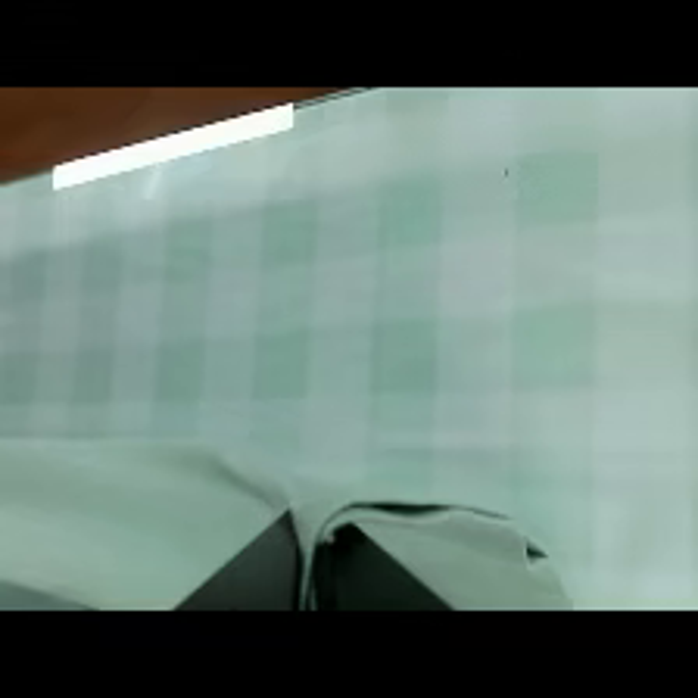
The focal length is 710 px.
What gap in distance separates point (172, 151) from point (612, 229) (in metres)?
0.326

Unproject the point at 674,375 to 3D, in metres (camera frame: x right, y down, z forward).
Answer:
(0.180, -0.006, 0.346)

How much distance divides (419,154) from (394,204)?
3.4 centimetres

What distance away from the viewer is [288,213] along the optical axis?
47.9 cm

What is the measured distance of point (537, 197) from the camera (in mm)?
395

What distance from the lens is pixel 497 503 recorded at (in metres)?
0.377

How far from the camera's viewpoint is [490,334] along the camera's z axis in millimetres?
395

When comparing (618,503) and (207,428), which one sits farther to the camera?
(207,428)

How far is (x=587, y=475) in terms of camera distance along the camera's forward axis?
0.358 metres

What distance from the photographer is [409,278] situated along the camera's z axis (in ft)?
1.398

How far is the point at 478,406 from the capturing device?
0.392m

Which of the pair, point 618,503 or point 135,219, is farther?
point 135,219

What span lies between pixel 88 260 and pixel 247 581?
475 millimetres

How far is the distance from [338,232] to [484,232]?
9.5 centimetres

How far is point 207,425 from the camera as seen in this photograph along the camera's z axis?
0.479m

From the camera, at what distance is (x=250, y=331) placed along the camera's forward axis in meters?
0.477

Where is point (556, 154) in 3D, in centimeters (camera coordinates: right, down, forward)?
(14.0, -12.9, 39.5)

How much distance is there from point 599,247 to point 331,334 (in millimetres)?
160

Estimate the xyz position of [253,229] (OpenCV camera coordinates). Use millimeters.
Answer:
(-34, -109, 492)

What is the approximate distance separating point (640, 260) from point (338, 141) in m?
0.206
